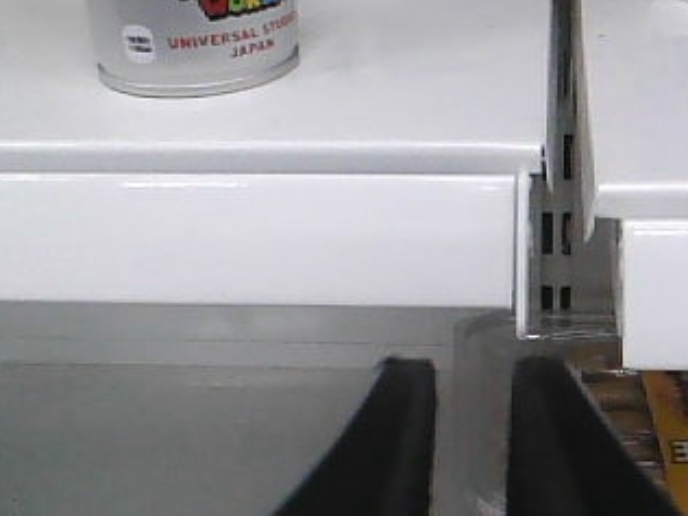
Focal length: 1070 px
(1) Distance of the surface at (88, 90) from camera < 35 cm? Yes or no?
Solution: Yes.
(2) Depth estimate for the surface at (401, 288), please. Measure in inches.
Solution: Close to 9.2 in.
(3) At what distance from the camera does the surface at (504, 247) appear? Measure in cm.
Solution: The surface at (504, 247) sits about 22.7 cm away.
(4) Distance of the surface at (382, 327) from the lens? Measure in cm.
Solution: I'd say 67.8 cm.
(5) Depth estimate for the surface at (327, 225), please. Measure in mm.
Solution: 234 mm, roughly.
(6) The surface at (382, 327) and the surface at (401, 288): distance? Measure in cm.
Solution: Roughly 44.6 cm in a straight line.
